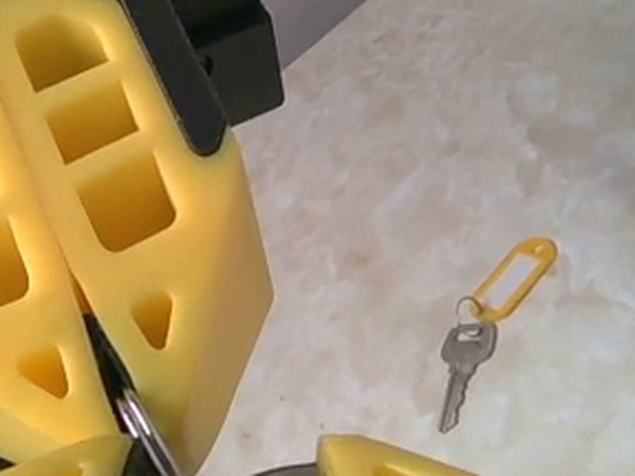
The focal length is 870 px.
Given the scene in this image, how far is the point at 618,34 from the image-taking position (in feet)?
1.558

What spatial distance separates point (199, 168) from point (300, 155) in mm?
494

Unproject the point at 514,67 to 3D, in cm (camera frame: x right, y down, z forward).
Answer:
(11.5, -10.1, 51.4)

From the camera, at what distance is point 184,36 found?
0.363 feet

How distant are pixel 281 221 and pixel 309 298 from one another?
0.087 meters

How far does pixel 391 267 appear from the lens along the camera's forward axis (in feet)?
1.509

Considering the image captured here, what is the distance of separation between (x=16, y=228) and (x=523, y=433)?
0.933ft

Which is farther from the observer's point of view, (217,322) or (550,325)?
(550,325)

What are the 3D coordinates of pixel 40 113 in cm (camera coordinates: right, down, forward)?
(-3.5, -1.6, 10.6)

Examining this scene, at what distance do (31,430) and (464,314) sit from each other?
32.7 cm

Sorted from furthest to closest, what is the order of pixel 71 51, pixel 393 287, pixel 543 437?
1. pixel 393 287
2. pixel 543 437
3. pixel 71 51

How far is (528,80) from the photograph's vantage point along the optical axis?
0.497m

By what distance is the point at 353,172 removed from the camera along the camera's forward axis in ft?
1.778

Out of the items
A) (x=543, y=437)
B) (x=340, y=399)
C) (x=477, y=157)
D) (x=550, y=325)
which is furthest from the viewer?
(x=477, y=157)

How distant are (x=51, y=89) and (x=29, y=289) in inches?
1.02

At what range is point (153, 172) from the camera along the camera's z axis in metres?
0.107

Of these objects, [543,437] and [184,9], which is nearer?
[184,9]

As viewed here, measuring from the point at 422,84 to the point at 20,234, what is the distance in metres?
0.481

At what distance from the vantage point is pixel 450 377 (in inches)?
15.34

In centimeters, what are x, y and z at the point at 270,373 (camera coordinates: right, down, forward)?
(-2.6, 7.0, 46.3)

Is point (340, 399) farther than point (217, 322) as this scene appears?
Yes

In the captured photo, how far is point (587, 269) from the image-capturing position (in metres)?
0.384

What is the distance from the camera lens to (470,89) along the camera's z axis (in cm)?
52.4
